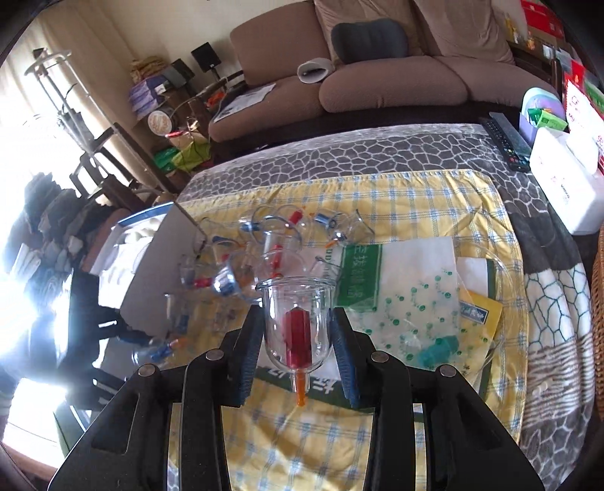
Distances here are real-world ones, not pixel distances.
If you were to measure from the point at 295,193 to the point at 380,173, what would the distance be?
0.155m

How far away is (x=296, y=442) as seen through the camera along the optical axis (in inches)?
7.01

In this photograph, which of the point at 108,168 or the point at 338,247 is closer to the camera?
the point at 338,247

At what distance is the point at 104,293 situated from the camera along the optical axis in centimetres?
34.0

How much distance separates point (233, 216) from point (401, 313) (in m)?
0.342

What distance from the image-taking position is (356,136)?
461 mm

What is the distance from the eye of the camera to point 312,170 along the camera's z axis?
0.439 m

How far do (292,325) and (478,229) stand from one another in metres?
0.277

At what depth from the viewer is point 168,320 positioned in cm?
30.8

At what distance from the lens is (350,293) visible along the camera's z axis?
256mm

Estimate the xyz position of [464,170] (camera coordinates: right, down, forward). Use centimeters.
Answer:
(27.2, -12.7, 29.3)

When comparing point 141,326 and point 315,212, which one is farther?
point 315,212

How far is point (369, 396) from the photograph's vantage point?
0.060 metres

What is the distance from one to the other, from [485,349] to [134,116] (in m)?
2.215

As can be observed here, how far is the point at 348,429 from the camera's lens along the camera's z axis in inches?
6.79

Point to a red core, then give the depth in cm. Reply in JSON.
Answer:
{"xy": [296, 324], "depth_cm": 10.4}

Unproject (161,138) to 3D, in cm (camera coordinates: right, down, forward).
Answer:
(-110.1, -87.5, 145.8)

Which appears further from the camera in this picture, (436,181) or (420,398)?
(436,181)

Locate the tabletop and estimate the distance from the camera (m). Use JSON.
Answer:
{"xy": [339, 155], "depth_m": 0.438}
